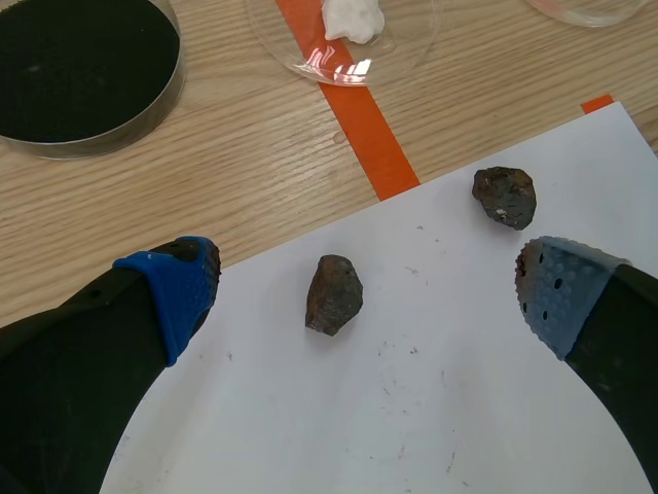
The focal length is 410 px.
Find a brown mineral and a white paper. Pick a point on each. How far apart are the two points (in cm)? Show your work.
Brown mineral: at (335, 294), depth ≈ 13.2 cm
White paper: at (412, 411), depth ≈ 14.7 cm
Gap across the image ≈ 5.2 cm
Depth gap = 14.7 − 13.2 = 1.5 cm
Straight-line distance = √(gap across the image² + depth gap²) = √(5.2² + 1.5²) = 5.4 cm
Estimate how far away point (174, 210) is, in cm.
15.5
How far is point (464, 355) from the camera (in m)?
0.15
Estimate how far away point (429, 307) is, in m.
0.16
